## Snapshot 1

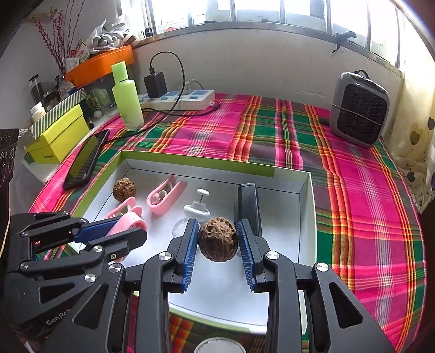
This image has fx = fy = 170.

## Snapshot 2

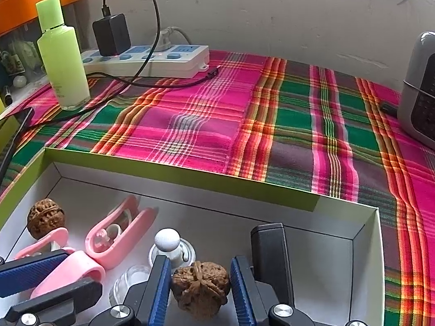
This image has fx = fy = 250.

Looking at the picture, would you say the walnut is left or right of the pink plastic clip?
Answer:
Right
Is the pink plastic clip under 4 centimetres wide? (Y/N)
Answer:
Y
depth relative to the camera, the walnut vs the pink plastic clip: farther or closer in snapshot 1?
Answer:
Closer
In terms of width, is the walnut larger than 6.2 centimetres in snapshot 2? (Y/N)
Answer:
N
